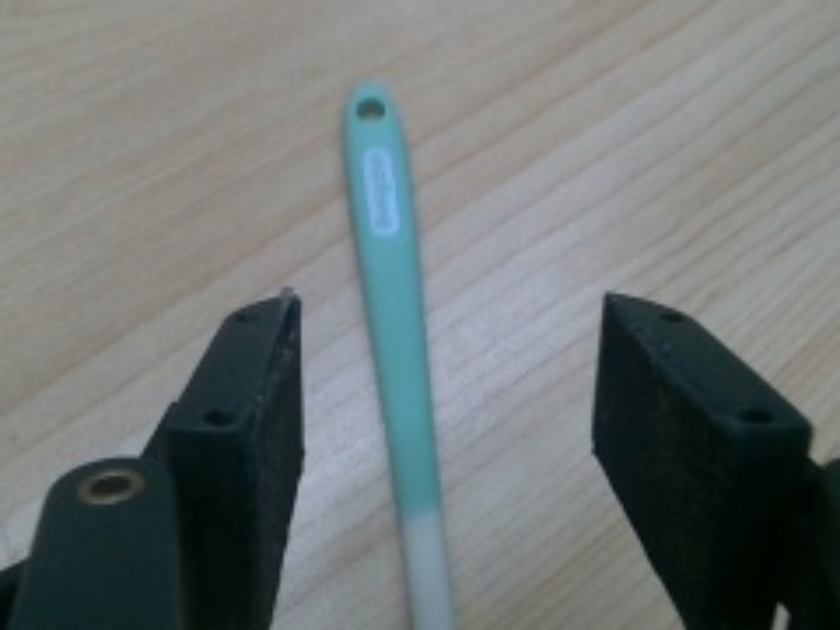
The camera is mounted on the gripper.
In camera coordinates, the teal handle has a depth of 18.8 centimeters.
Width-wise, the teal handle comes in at 1.3 centimeters.
